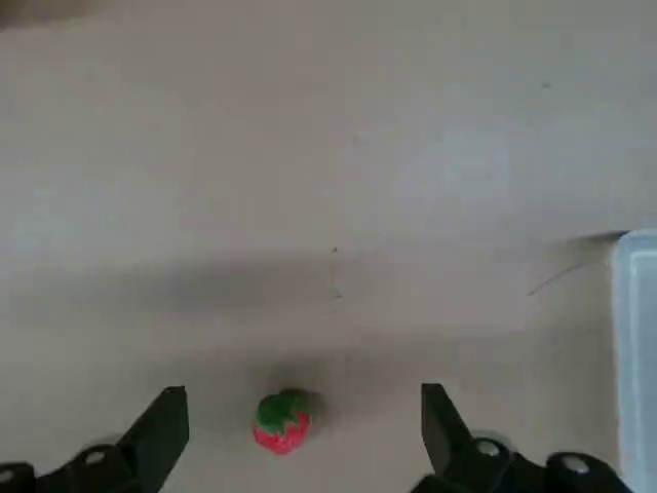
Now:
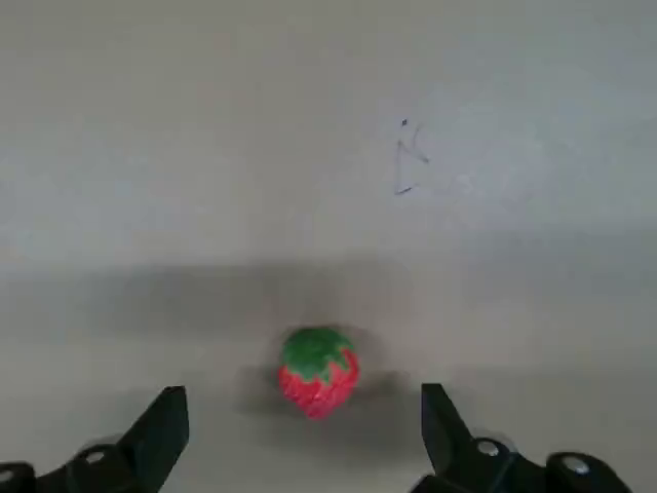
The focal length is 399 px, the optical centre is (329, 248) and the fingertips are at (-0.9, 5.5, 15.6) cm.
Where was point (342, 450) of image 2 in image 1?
[301, 477]
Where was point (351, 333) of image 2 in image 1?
[305, 396]
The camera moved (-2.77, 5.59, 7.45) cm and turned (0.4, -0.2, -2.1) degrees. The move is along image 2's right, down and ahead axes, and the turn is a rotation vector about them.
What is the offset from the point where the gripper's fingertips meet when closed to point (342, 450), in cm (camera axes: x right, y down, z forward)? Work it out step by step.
Same point in image 1: (301, 477)
Lens distortion: small
Without the rotation = (301, 477) rotated by (-0.4, 0.2, 2.1) degrees = (294, 479)
Shift in x = 294 - 342 = -48 px
Pixels from centre = 294 - 329 = -35 px
Depth = (focal length · move right - pixels from centre · move ahead) / shift = (399 · (-2.77) - (-35) · 7.45) / (-48) = (-1105.23 - (-260.75)) / (-48) = -844.48 / (-48) = 17.6 cm
Right of the camera = (x - centre x) · depth / focal length = (342 - 329) · 17.6 / 399 = 0.6 cm
Down from the camera = (y - centre y) · depth / focal length = (450 - 248) · 17.6 / 399 = 8.9 cm
Offset = (right, down, depth) - fingertips = (0.6, 8.9, 17.6) - (-0.9, 5.5, 15.6) = (1.5, 3.4, 2.0) cm
Is that point where the fingertips would close? no
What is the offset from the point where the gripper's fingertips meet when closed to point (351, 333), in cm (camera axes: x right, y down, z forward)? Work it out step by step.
Same point in image 1: (305, 396)
Lens distortion: small
Without the rotation = (305, 396) rotated by (-0.4, 0.2, 2.1) degrees = (301, 398)
Shift in y = 398 - 333 = 65 px
Pixels from centre = 398 - 248 = 150 px
Depth = (focal length · move down - pixels from centre · move ahead) / shift = (399 · 5.59 - 150 · 7.45) / 65 = (2230.41 - 1117.5) / 65 = 1112.91 / 65 = 17.1 cm
Right of the camera = (x - centre x) · depth / focal length = (351 - 329) · 17.1 / 399 = 0.9 cm
Down from the camera = (y - centre y) · depth / focal length = (333 - 248) · 17.1 / 399 = 3.6 cm
Offset = (right, down, depth) - fingertips = (0.9, 3.6, 17.1) - (-0.9, 5.5, 15.6) = (1.8, -1.9, 1.5) cm
Is that point where the fingertips would close? no
